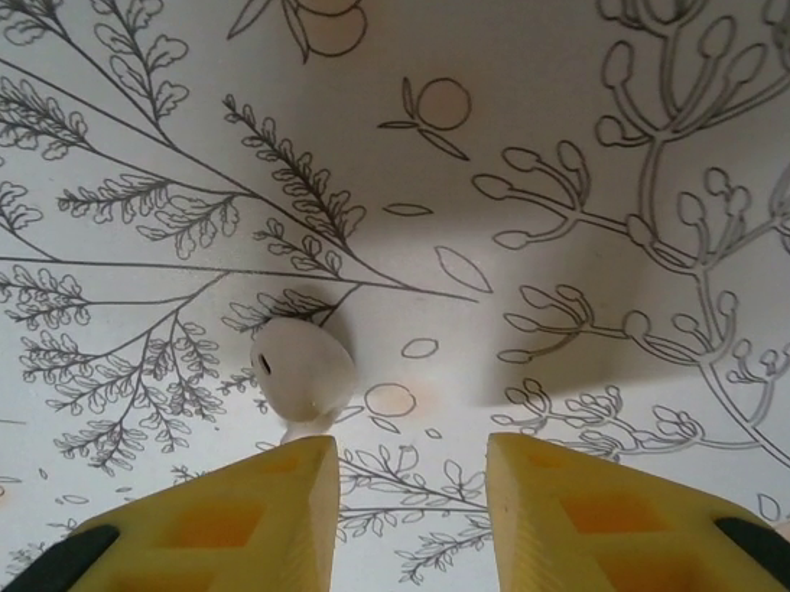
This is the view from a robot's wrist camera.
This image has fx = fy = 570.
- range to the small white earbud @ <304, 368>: 9.0 cm
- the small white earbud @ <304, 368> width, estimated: 1.6 cm
